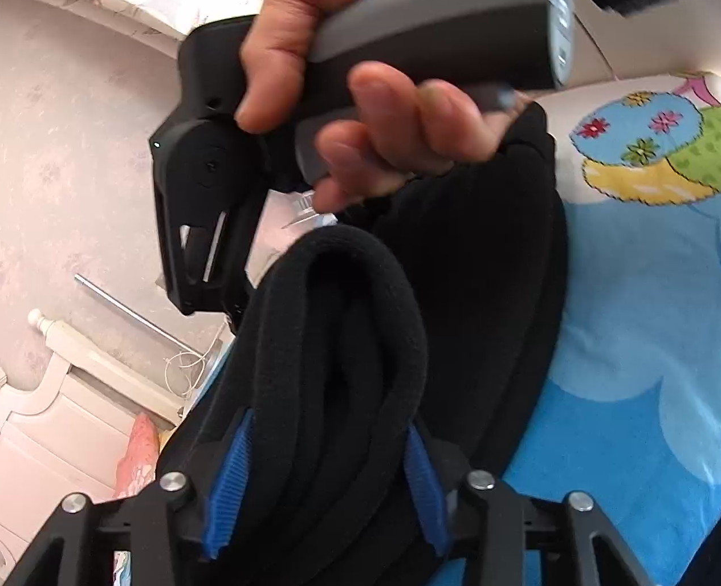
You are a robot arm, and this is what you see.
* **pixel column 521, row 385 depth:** 112 mm
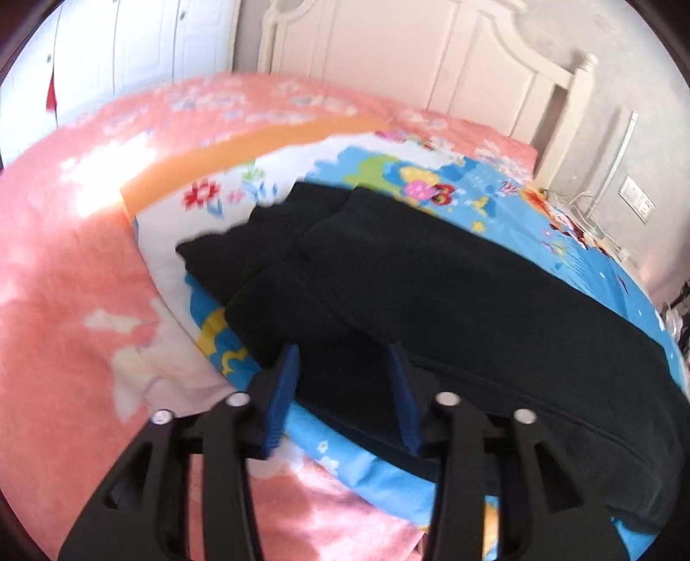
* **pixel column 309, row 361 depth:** 130 mm
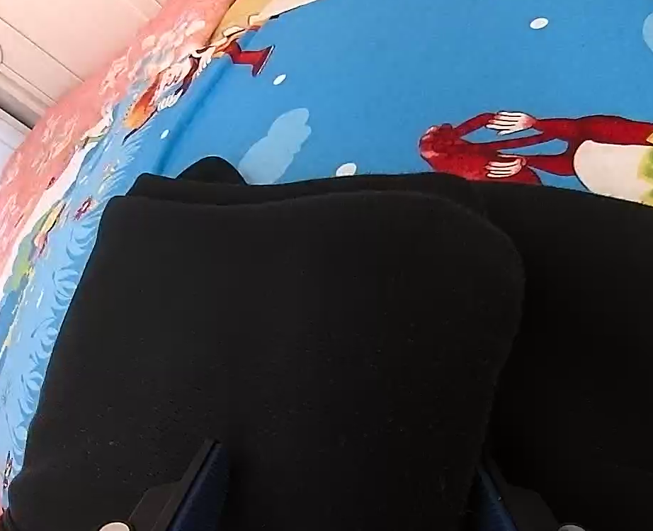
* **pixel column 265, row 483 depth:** 102 mm
